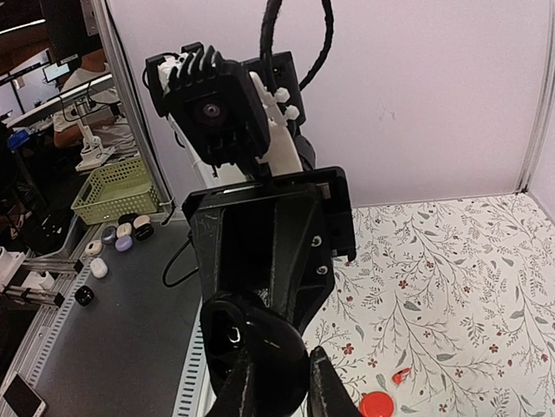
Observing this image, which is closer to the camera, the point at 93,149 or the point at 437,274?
the point at 437,274

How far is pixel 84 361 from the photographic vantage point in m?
0.435

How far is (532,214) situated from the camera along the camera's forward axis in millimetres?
562

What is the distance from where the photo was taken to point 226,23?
0.498m

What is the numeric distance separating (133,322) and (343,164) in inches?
22.97

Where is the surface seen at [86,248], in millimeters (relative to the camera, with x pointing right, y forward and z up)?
(-517, 674, -113)

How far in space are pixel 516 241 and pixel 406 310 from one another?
33.4cm

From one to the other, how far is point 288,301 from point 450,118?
2.216 ft

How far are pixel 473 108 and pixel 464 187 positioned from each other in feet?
0.757

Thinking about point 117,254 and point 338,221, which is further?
point 117,254

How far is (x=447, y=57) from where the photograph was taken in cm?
51.2

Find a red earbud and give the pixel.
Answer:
(400, 376)

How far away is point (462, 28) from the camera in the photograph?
464 millimetres

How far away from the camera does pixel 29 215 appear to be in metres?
2.039

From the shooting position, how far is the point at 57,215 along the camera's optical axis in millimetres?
1228

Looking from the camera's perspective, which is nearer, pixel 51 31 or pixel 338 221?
pixel 338 221

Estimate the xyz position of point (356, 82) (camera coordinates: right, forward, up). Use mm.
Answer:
(165, 573, 263)

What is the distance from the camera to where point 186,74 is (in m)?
0.109
